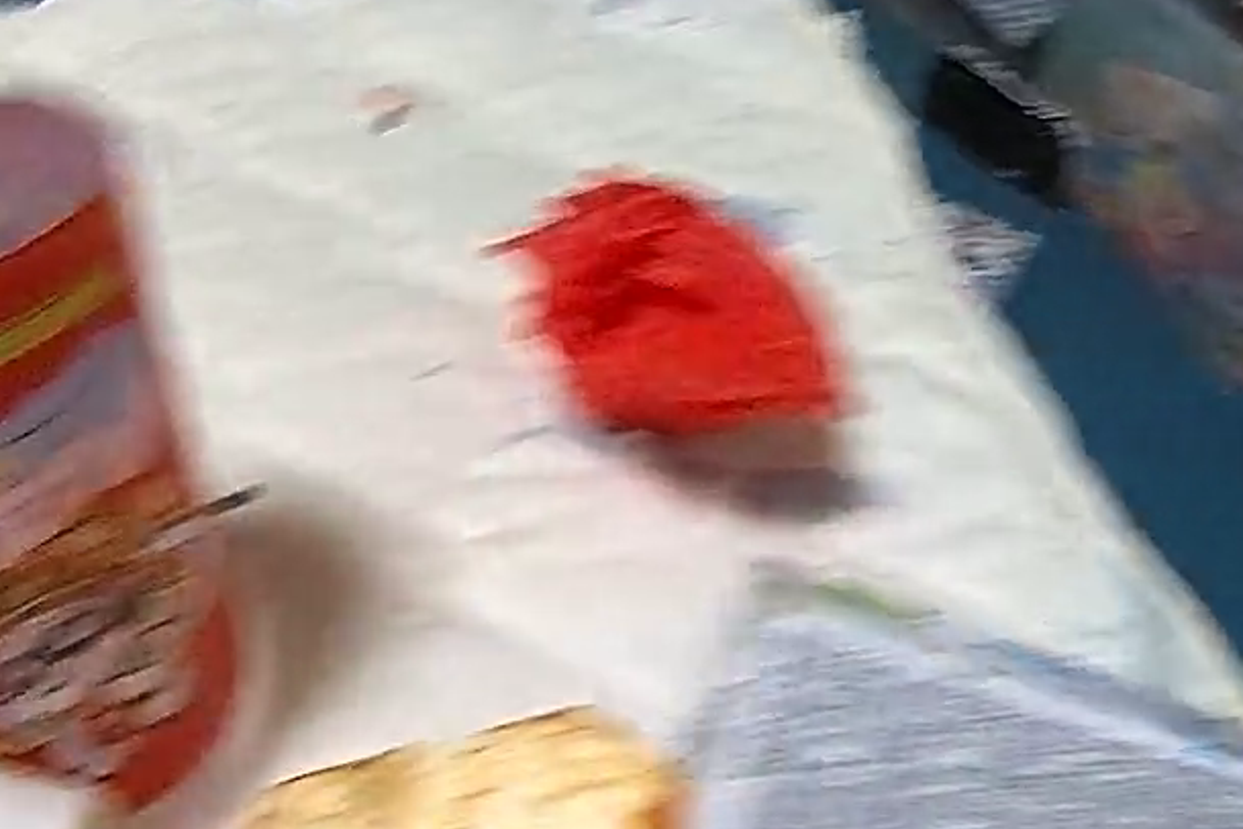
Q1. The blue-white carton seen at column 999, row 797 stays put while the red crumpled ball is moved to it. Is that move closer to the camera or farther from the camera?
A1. closer

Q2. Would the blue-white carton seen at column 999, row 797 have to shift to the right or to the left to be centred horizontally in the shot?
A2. left

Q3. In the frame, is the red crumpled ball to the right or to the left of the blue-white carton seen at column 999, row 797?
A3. left

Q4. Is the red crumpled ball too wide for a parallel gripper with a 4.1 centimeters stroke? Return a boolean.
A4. true

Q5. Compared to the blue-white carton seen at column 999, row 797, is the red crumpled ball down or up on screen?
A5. up

